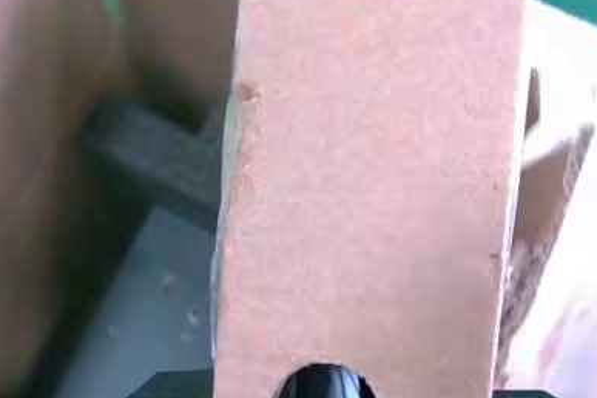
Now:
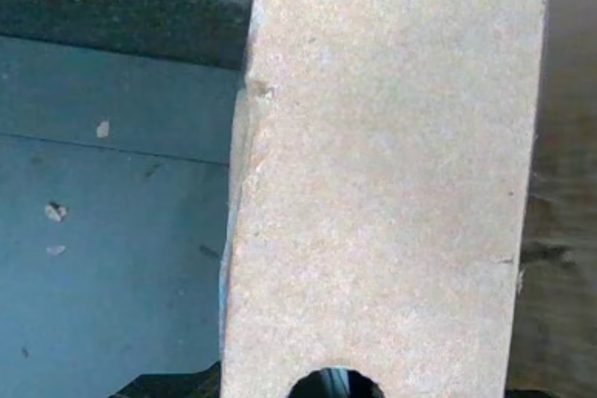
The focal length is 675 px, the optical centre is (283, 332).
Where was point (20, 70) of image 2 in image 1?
[209, 247]
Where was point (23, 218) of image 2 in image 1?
[181, 315]
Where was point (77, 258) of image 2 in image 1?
[200, 343]
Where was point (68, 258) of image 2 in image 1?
[195, 342]
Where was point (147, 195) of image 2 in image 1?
hidden
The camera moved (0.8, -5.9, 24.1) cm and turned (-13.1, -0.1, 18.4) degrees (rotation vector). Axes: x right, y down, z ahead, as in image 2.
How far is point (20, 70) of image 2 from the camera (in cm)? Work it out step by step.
Same point in image 1: (209, 247)
Lens distortion: small
With the camera's turn undone = (209, 247) rotated by (13.1, 0.1, -18.4) degrees = (157, 115)
Parallax in x = 157 − 20 = 137 px
Pixels from centre = 157 − 283 = -126 px
Depth = (focal length × move right − pixels from centre × move ahead) ÷ parallax = (675 × 0.8 − (-126) × 24.1) ÷ 137 = (540 − (-3036.6)) ÷ 137 = 3576.6 ÷ 137 = 26.1 cm
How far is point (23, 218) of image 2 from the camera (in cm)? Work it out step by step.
Same point in image 1: (181, 315)
Lens distortion: small
With the camera's turn undone = (181, 315) rotated by (13.1, 0.1, -18.4) degrees = (154, 194)
Parallax in x = 154 − 23 = 131 px
Pixels from centre = 154 − 283 = -129 px
Depth = (focal length × move right − pixels from centre × move ahead) ÷ parallax = (675 × 0.8 − (-129) × 24.1) ÷ 131 = (540 − (-3108.9)) ÷ 131 = 3648.9 ÷ 131 = 27.9 cm
